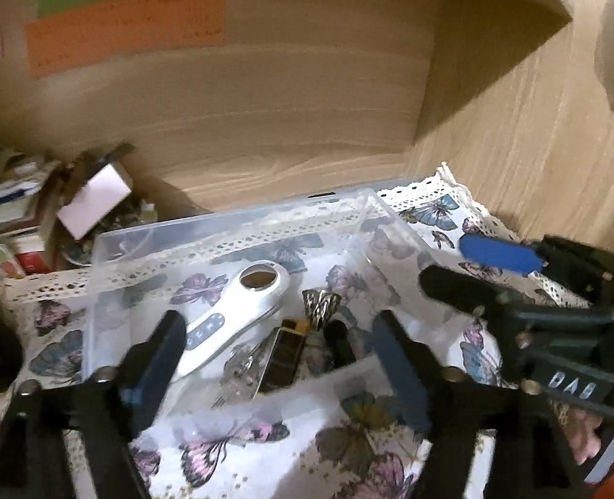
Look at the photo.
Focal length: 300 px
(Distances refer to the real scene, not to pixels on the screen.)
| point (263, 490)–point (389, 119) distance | 470 mm |
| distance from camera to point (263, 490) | 145 mm |
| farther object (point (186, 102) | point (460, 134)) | Point (460, 134) |
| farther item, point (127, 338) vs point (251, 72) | Point (251, 72) |
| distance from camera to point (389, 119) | 410 mm |
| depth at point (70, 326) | 191 mm |
